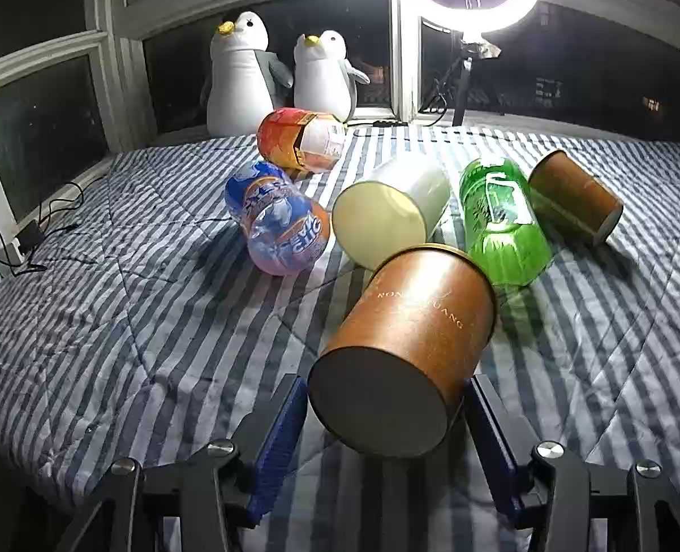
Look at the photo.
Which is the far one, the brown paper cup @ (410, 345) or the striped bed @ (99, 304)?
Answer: The striped bed.
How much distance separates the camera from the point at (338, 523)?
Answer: 13.1 centimetres.
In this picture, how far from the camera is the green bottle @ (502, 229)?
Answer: 21.5 centimetres.
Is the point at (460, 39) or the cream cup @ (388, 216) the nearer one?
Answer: The cream cup @ (388, 216).
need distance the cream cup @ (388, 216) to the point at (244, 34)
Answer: 57.8 centimetres.
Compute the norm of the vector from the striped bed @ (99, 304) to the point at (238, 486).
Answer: 29.3 centimetres.
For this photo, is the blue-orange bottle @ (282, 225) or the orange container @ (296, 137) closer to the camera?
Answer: The blue-orange bottle.
